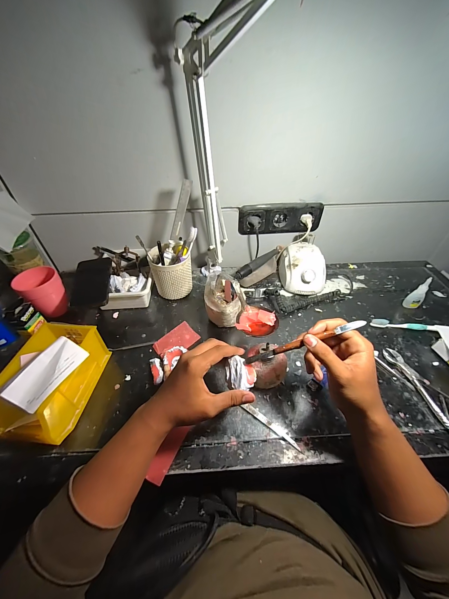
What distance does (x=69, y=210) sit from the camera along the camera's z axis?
56.7 cm

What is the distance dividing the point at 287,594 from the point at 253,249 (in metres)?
0.626

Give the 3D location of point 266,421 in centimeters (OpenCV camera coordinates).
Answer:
(6.9, 19.9, 37.9)

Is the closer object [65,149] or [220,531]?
[220,531]

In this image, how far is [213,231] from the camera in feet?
1.778

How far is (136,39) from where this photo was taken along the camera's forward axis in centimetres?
38.1

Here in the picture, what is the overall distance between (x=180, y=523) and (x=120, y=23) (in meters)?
0.761

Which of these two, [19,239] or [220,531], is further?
[19,239]

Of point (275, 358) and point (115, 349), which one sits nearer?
point (275, 358)

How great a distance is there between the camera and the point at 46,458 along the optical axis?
343 millimetres

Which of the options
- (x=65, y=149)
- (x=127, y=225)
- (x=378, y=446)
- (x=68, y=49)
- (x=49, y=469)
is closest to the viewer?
(x=378, y=446)

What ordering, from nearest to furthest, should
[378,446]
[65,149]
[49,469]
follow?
[378,446], [49,469], [65,149]

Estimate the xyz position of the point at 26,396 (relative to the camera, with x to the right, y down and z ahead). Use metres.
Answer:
(-0.275, 0.135, 0.325)

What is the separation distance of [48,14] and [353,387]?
0.710 meters

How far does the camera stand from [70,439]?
36.5cm

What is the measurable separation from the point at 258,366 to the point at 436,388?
32.5 centimetres

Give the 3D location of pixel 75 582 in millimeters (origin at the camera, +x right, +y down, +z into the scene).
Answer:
(-159, 302, 249)

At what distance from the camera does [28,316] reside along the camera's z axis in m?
0.429

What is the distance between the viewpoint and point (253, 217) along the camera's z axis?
0.599m

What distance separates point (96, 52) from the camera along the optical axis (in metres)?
0.396

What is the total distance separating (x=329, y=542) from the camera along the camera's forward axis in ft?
1.047

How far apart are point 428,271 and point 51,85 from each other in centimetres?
96.4

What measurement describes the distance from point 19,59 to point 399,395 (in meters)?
0.875
